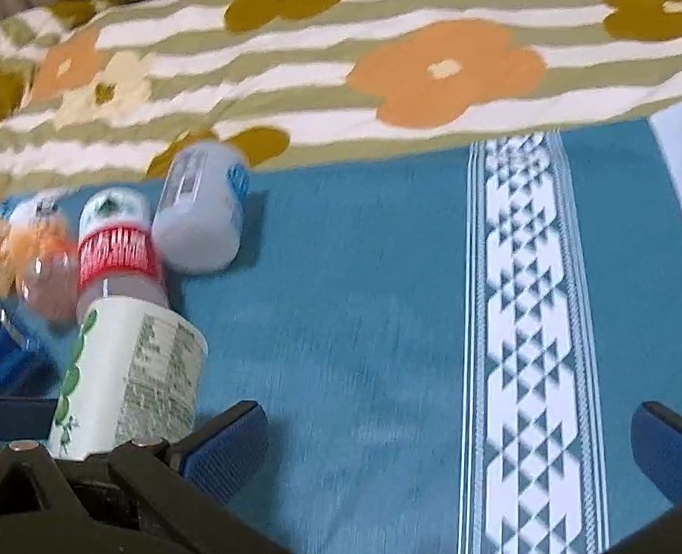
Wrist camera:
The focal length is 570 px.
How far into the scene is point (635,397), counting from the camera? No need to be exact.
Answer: I'd say 257 mm.
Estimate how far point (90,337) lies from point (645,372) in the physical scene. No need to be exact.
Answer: It's about 269 mm.
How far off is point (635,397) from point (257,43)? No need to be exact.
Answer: 917 mm
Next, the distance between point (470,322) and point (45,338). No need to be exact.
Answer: The distance is about 314 mm.
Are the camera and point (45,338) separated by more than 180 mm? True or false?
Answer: True.
